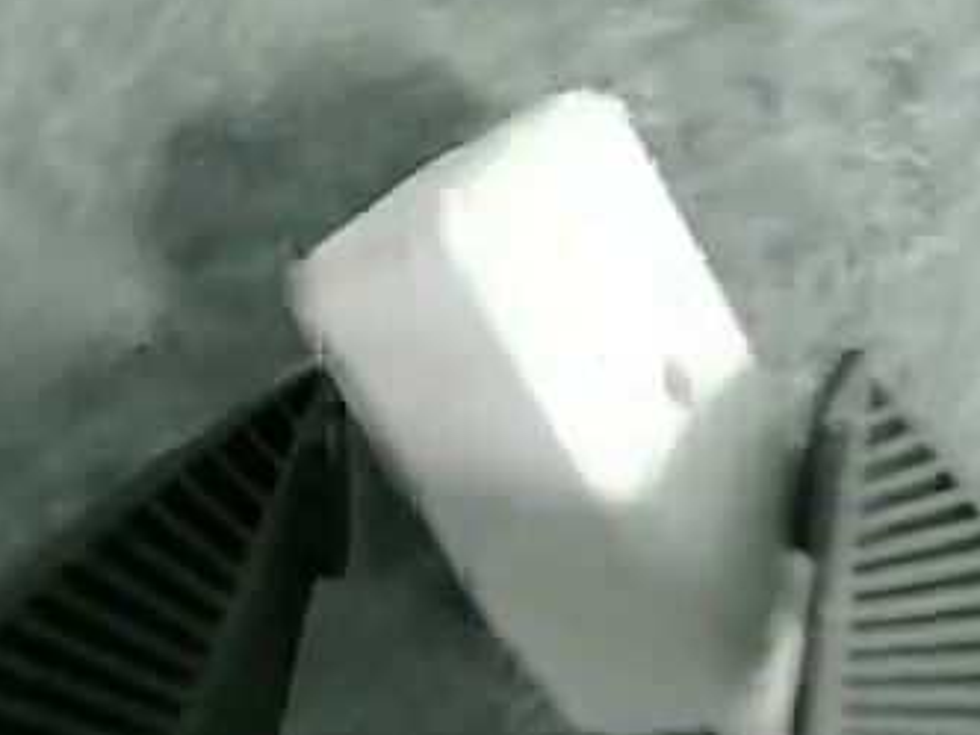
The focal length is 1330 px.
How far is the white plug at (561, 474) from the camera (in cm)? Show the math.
Real span ≈ 3.1 cm
Edges: (439, 541), (758, 368)
Span in the image = √((758 - 439)² + (541 - 368)²) = 363 px
Depth = focal length · real span / span in the image = 1330 · 3.1 / 363 = 11.4 cm
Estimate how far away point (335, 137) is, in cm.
12.8
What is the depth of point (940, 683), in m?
0.084
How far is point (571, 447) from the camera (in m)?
0.106
